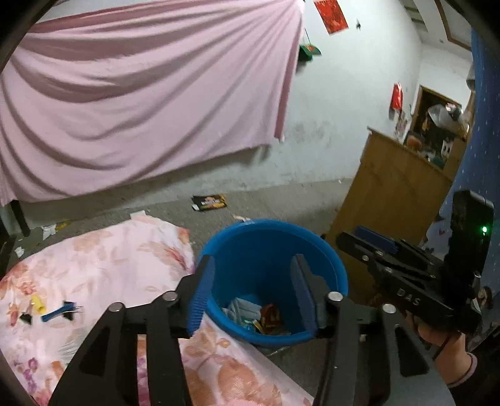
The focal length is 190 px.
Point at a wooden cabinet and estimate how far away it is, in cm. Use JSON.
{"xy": [391, 194], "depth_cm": 56.7}
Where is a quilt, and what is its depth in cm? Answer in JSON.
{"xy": [103, 259], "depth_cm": 20.1}
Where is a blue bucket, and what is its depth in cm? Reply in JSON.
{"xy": [266, 224], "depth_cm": 39.9}
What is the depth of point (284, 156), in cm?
136.1
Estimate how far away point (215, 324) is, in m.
0.22
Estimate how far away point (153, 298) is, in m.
0.18
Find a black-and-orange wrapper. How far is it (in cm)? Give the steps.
Pixel: (209, 203)
Endpoints: (192, 203), (225, 202)
Span in pixels = √((225 - 192)² + (203 - 202)²) = 33 px
Actual span ≈ 21.0 cm
Distance = focal length × actual span / span in pixels = 190 × 21.0 / 33 = 120.9 cm
